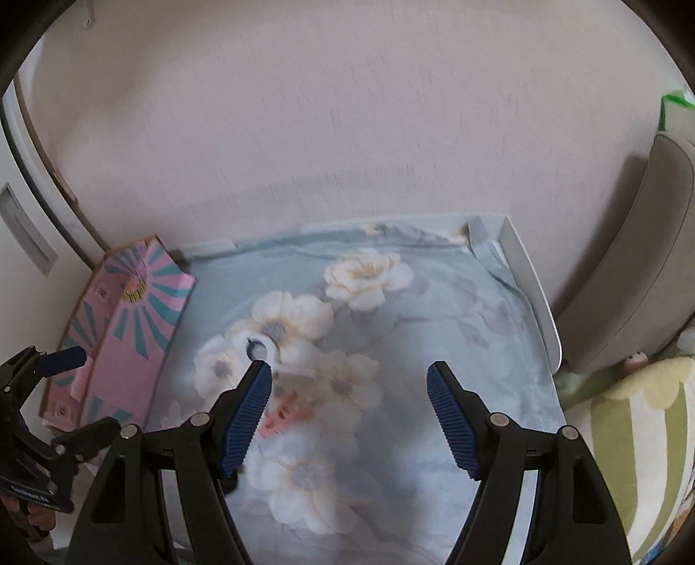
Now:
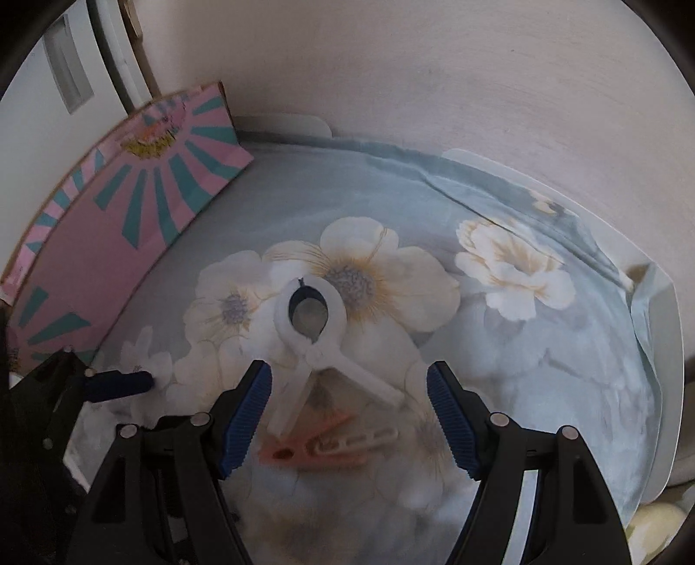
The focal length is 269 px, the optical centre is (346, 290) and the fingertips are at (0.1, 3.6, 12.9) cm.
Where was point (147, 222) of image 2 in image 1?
[148, 340]
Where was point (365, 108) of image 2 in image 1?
[247, 223]
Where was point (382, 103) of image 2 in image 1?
[255, 217]
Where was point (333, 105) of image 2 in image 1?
[229, 228]
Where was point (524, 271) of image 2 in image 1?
[372, 277]
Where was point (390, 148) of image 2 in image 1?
[272, 241]
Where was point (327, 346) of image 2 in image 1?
[272, 365]
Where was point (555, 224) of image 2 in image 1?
[385, 236]
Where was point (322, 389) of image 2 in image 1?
[277, 385]
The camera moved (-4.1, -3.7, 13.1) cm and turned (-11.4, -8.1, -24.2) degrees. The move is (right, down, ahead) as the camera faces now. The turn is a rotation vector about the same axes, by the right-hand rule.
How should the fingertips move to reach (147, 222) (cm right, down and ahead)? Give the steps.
In image 1: (148, 340)
Lens distortion: too large to triangulate
Depth ≈ 17.4 cm
Right of the camera ≈ -16.6 cm
Down from the camera ≈ -5.7 cm
Offset = (right, down, depth) - fingertips = (-16.6, -5.7, 17.4) - (0.1, 3.6, 12.9) = (-16.7, -9.3, 4.5) cm
Is that point where the fingertips would close? no
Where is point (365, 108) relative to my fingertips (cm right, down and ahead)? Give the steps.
In image 1: (247, 223)
Lens distortion: too large to triangulate
Depth ≈ 19.1 cm
Right of the camera ≈ 1.6 cm
Down from the camera ≈ -15.5 cm
Offset = (right, down, depth) - fingertips = (1.6, -15.5, 19.1) - (0.1, 3.6, 12.9) = (1.5, -19.1, 6.2) cm
Is that point where the fingertips would close? no
